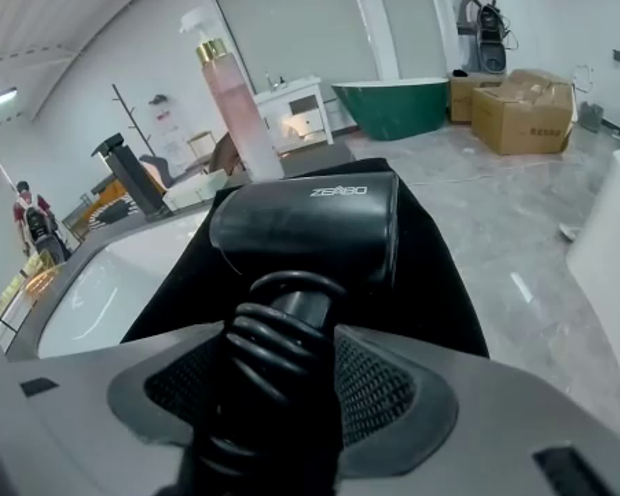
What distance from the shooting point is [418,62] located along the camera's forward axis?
1.931 meters

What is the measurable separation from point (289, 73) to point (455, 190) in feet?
7.416

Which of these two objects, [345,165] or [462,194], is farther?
[462,194]

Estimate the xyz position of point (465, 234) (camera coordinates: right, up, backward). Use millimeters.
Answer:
(856, 58, -1035)

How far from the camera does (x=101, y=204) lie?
2646 millimetres

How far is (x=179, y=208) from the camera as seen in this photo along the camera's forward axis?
1.126 feet

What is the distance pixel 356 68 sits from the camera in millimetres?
2033

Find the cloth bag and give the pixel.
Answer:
[440, 285]

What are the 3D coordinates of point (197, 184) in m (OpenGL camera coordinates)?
(-0.199, 0.111, -0.326)

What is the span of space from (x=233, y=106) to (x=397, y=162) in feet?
5.942

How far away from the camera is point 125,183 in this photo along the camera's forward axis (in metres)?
0.299

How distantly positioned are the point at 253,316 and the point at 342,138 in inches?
108.54

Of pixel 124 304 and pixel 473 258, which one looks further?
pixel 473 258

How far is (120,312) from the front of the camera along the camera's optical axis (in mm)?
303

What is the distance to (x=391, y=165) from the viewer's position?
169.8 cm

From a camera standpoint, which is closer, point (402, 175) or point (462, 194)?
point (462, 194)

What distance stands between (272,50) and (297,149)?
1.308 meters

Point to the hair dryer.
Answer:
(303, 230)

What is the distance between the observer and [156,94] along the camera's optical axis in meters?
1.852
